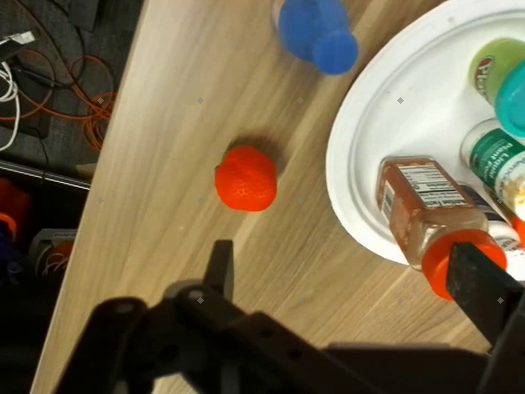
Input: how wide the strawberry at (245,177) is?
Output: 4 cm
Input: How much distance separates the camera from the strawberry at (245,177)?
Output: 26 cm
